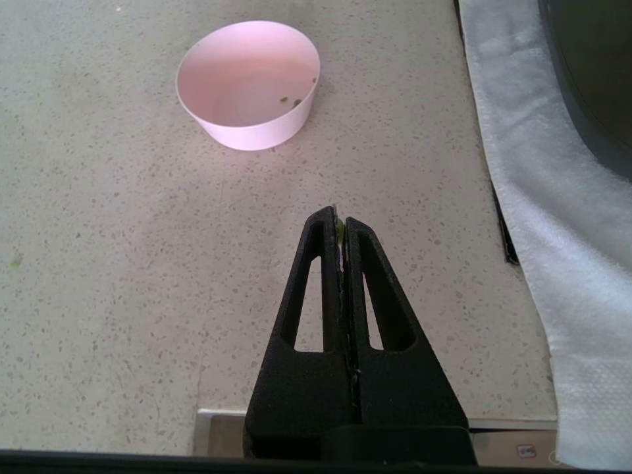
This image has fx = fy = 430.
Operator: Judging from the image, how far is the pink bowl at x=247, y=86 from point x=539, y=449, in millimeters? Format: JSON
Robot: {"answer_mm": 361}
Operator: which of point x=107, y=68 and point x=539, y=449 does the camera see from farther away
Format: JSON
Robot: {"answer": "point x=107, y=68"}
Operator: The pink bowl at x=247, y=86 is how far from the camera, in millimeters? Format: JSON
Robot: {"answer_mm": 401}
